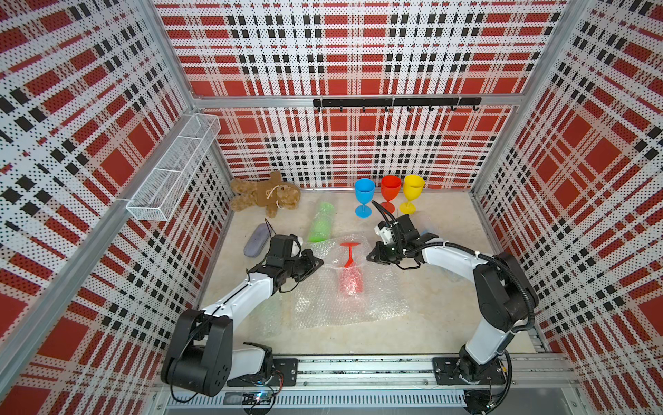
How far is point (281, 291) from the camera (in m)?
0.727
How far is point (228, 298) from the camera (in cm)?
50.5
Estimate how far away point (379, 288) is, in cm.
88.7
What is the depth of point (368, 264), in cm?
88.8
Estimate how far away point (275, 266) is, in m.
0.695
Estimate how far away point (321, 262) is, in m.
0.868
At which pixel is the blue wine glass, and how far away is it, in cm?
(363, 211), 114.6 cm
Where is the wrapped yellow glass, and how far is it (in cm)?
(412, 192), 105.3 cm
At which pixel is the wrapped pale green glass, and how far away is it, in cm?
(269, 312), 78.7 cm
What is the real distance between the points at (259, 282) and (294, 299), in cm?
30.0
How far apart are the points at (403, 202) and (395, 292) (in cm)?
45.6
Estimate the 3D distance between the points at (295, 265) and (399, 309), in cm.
37.3
